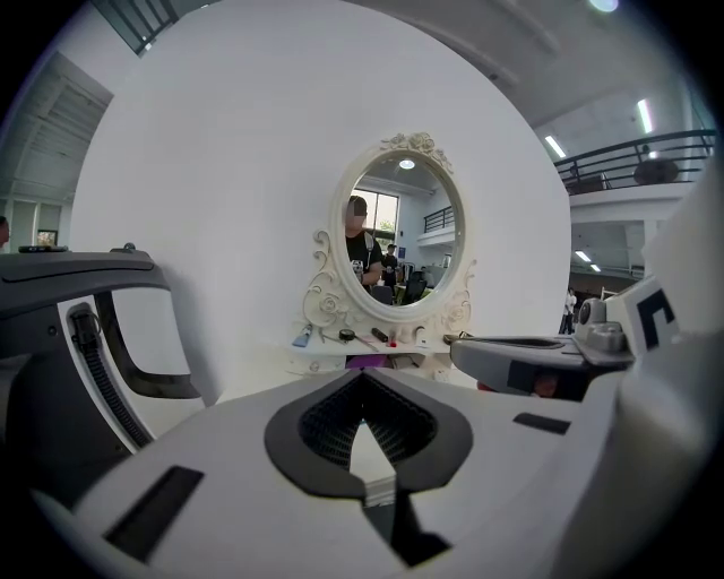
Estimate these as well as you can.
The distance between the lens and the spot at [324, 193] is 482 millimetres.
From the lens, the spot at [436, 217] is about 611 millimetres away.
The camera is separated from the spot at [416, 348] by 501 millimetres.
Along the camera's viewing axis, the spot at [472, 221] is 584 millimetres out.
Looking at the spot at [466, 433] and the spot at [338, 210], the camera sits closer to the spot at [466, 433].
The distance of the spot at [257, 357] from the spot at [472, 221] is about 911 millimetres.
